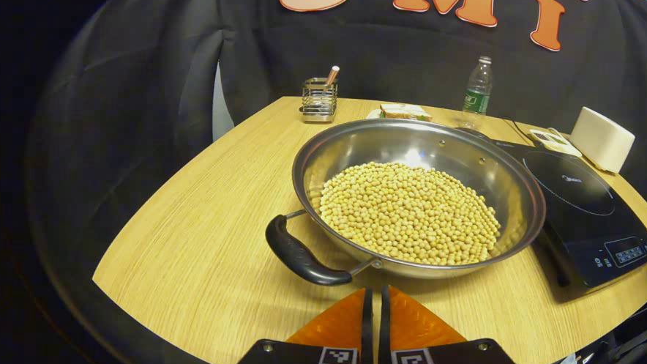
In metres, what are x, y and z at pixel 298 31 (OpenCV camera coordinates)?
(-0.124, -0.590, 0.665)

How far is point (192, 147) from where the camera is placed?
752 mm

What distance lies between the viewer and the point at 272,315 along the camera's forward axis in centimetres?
16.4

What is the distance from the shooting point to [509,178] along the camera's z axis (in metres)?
0.218

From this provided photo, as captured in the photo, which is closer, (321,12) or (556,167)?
(556,167)

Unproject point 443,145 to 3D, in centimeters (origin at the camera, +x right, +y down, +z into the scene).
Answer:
(17.0, -6.1, 30.0)

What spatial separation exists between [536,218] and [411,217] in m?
0.132

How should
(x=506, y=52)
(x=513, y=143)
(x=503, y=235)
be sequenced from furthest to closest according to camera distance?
(x=506, y=52)
(x=513, y=143)
(x=503, y=235)

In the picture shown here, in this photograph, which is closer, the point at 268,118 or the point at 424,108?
the point at 268,118

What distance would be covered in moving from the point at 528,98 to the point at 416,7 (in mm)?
563

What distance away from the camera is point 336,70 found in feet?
1.386

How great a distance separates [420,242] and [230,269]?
0.189 meters

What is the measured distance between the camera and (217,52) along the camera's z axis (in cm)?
66.2

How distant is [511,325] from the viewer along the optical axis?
0.115 meters

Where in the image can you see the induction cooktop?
[588, 211]

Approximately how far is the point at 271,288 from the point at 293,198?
5.69 inches

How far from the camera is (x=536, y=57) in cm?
44.7

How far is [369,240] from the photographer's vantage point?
8.55 inches
